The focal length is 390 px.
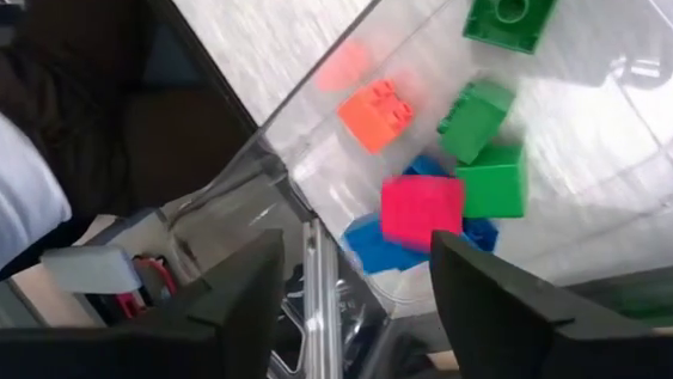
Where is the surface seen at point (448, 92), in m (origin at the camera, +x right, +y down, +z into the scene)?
(0.062, -0.054, 0.216)

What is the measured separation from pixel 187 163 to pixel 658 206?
707 mm

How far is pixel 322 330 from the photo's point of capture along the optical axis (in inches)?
10.87

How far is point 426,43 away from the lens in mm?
210

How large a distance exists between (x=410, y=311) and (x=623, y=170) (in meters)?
0.174

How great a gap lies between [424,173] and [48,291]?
1147 millimetres

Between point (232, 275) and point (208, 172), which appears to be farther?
point (208, 172)

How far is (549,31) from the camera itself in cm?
18.2

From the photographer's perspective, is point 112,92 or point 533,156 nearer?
point 533,156

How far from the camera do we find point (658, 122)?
17.9 cm

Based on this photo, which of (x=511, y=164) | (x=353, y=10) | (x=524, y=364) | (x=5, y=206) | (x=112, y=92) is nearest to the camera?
(x=524, y=364)

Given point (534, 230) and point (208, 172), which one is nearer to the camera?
point (534, 230)

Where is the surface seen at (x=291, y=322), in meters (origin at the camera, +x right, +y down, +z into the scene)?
(-0.034, 0.099, 0.292)

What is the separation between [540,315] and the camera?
0.064 m

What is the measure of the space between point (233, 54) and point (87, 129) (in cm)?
56.0

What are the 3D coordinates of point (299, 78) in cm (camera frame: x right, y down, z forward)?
(-2.5, -7.5, 25.8)

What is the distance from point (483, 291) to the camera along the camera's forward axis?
0.082m

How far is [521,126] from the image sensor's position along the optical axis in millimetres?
207

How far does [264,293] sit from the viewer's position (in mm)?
80

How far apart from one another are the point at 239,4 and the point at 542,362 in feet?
0.862

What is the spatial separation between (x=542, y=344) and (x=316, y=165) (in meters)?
0.229

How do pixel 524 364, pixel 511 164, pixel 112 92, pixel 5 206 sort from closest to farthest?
pixel 524 364 < pixel 511 164 < pixel 5 206 < pixel 112 92

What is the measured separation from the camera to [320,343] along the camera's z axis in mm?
272
